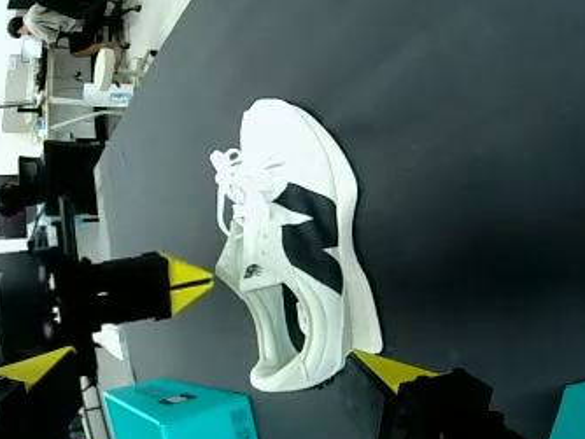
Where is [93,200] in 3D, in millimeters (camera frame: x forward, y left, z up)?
(1984, 1180, 117)

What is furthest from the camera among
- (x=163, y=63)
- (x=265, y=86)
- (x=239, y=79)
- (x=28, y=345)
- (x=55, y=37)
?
(x=55, y=37)

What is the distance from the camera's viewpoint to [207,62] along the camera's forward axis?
53.2 cm

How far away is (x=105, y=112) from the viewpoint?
3016 mm

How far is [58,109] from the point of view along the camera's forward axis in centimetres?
277.3

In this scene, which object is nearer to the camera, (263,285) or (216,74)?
(263,285)

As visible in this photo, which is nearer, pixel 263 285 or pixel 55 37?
pixel 263 285

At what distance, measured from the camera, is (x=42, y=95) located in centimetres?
253.9

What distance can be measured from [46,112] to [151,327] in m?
2.63

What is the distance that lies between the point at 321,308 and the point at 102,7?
378.9 centimetres

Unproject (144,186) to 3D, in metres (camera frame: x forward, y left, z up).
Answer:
(0.748, 0.316, 0.072)

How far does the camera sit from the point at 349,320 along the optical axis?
0.32m

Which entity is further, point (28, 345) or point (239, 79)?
point (239, 79)

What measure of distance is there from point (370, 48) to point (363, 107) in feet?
0.20

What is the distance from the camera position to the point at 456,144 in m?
0.28

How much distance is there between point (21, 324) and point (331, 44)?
367 millimetres

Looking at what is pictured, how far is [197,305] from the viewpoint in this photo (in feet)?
1.96

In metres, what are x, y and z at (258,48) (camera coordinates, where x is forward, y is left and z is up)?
(0.444, 0.036, 0.223)

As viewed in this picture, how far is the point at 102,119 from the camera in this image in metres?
3.12

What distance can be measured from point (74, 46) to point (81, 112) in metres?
0.69

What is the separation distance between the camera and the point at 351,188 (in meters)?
0.34

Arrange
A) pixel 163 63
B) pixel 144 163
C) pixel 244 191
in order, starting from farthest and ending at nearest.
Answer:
1. pixel 144 163
2. pixel 163 63
3. pixel 244 191

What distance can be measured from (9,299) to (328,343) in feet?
0.78
